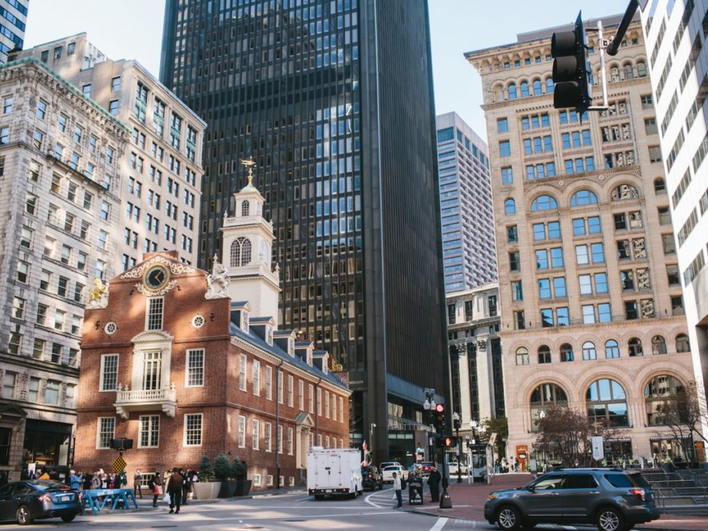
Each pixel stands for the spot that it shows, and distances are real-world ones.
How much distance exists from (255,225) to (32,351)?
22.8 metres

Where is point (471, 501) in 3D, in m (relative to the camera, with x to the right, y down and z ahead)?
(5.78, 11.60, 34.98)

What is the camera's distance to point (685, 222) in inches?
2150

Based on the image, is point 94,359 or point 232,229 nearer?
point 94,359

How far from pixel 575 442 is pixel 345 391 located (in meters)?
28.8

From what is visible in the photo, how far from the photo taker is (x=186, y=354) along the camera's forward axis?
49.1m

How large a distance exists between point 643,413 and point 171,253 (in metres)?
52.9

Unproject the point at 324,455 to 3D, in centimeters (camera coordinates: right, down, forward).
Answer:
(-165, 1067, 3995)

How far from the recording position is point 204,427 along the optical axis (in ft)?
156

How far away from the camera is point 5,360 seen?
194 ft

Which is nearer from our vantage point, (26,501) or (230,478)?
(26,501)

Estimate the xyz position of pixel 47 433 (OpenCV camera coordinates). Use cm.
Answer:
(-2729, 1497, 6407)

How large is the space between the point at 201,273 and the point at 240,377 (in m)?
7.86

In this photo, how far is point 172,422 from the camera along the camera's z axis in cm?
4813

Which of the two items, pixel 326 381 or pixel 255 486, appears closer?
pixel 255 486

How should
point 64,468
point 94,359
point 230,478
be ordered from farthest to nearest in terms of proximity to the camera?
point 64,468, point 94,359, point 230,478

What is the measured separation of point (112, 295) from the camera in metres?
52.4

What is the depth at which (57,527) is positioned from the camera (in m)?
22.9

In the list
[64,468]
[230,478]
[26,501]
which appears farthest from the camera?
[64,468]

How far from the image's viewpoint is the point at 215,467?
141 ft

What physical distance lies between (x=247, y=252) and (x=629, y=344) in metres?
43.4

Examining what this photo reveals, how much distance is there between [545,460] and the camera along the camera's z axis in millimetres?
77902

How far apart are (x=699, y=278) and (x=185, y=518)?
41067 mm
